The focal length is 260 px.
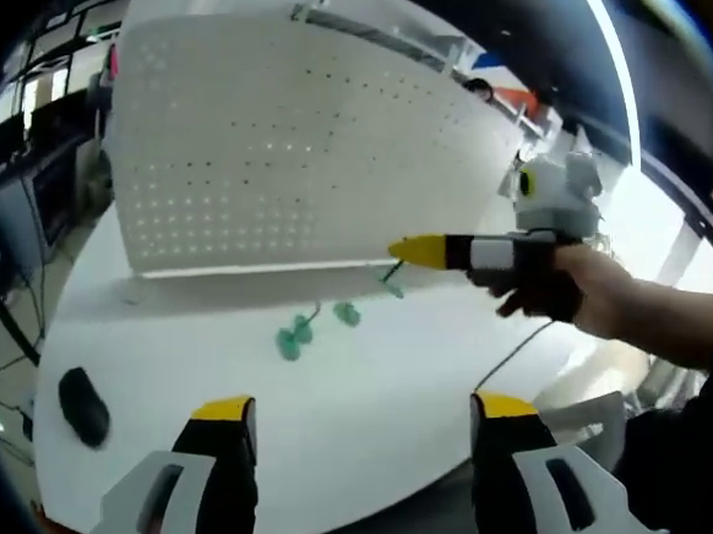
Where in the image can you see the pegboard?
(295, 136)

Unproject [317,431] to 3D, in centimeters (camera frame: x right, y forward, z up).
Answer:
(-4.2, 23.7, -17.5)

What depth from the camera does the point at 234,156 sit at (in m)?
0.28

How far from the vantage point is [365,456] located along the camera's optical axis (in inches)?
8.87

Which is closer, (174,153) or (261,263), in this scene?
(174,153)

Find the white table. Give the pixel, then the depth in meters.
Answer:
(332, 381), 0.293 meters

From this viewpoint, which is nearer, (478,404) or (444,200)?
(478,404)

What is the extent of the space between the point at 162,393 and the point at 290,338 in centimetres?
18.3

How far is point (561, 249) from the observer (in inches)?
6.06

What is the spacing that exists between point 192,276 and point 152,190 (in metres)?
0.15

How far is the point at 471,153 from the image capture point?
42.7 centimetres

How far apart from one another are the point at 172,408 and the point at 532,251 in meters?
0.37

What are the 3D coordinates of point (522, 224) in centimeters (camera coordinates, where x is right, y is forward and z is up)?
(15.5, 20.7, 4.1)

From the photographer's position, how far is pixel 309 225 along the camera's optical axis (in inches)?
15.56

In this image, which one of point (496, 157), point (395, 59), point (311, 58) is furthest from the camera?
point (496, 157)

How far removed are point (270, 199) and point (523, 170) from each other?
306mm

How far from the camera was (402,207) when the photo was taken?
17.69 inches

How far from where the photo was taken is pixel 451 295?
0.51 metres

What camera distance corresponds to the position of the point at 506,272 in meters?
0.17

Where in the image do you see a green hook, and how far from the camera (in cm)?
(391, 278), 49.1 cm
